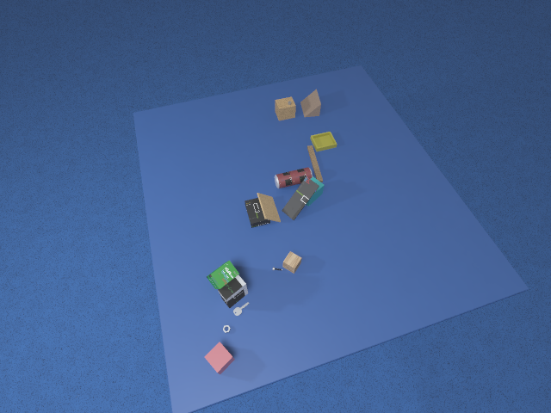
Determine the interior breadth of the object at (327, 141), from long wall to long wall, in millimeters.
about 62 mm
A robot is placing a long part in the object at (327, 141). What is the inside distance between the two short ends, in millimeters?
about 74 mm
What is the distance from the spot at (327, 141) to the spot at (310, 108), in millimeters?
about 182 mm
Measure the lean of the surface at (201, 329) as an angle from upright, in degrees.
about 90 degrees
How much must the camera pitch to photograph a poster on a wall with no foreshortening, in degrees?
about 58 degrees
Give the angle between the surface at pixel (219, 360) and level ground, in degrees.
about 0 degrees
